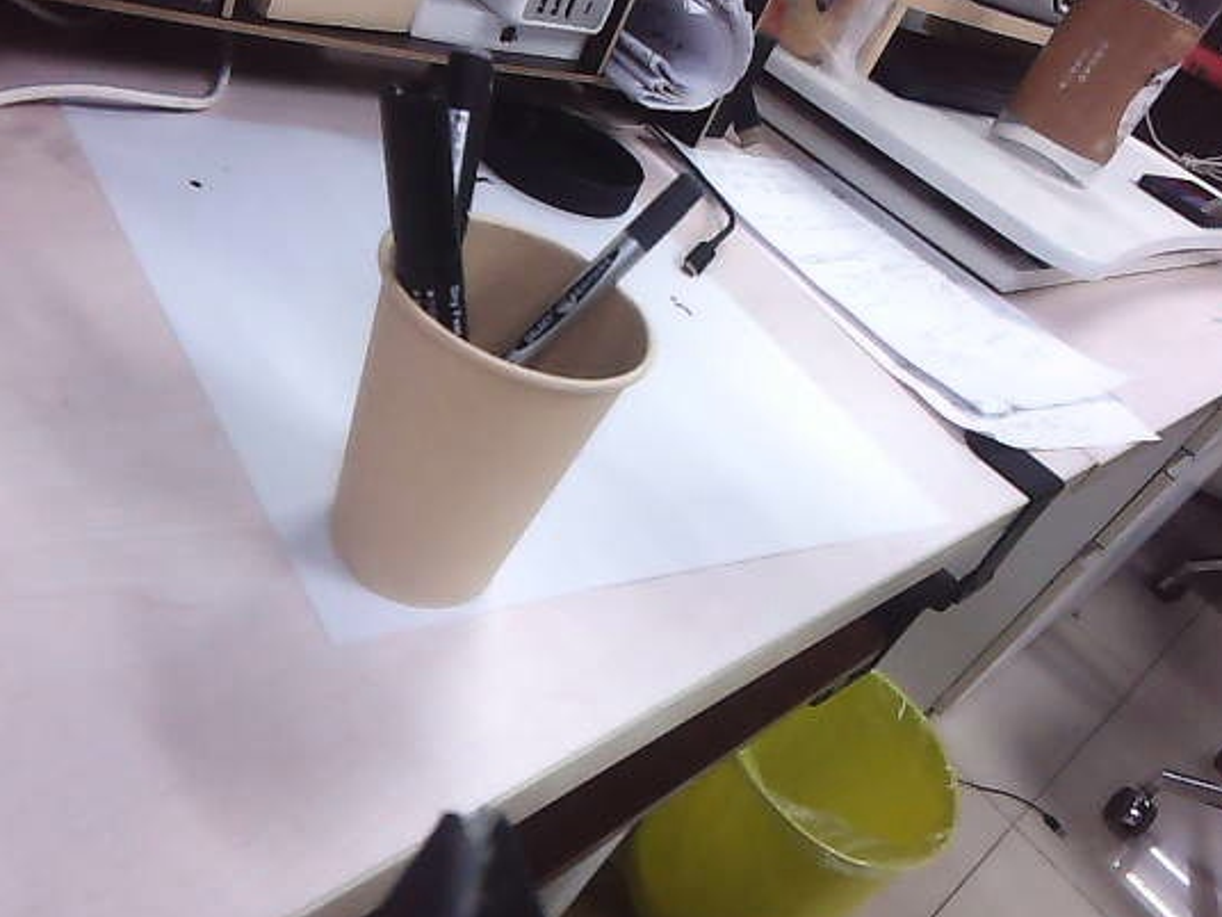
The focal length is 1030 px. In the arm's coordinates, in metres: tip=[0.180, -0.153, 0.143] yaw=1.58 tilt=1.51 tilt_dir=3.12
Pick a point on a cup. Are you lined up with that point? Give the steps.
Cup: pixel (461, 436)
Going straight down, the gripper lands: below the image
Gap right in the image ≈ 0.000 m
Gap up in the image ≈ 0.148 m
Image right, in the arm's axes = (cos(yaw), sin(yaw)) = (cos(1.58), sin(1.58)) = (-0.009, 1.000)
Image up, in the arm's axes = (-sin(yaw), cos(yaw)) = (-1.000, -0.009)
Move = gap right × image right + gap up × image up = 0.000 × (-0.009, 1.000) + 0.148 × (-1.000, -0.009) = (-0.148, -0.001) m
Goal = tip + move = (0.180, -0.153) + (-0.148, -0.001) = (0.032, -0.154) m
Length of the move = √((-0.148)² + (-0.001)²) = 0.148 m
Lined up (within 0.02 m)? 0.148 ≥ 0.02, so no
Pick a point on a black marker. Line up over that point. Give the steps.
Black marker: pixel (416, 117)
Going straight down, the gripper lands: below the image
Gap right in the image ≈ -0.033 m
Gap up in the image ≈ 0.166 m
Image right, in the arm's axes = (cos(yaw), sin(yaw)) = (cos(1.58), sin(1.58)) = (-0.009, 1.000)
Image up, in the arm's axes = (-sin(yaw), cos(yaw)) = (-1.000, -0.009)
Move = gap right × image right + gap up × image up = -0.033 × (-0.009, 1.000) + 0.166 × (-1.000, -0.009) = (-0.166, -0.034) m
Goal = tip + move = (0.180, -0.153) + (-0.166, -0.034) = (0.014, -0.187) m
Length of the move = √((-0.166)² + (-0.034)²) = 0.169 m
Lined up before moving (within 0.02 m)? 0.169 ≥ 0.02, so no
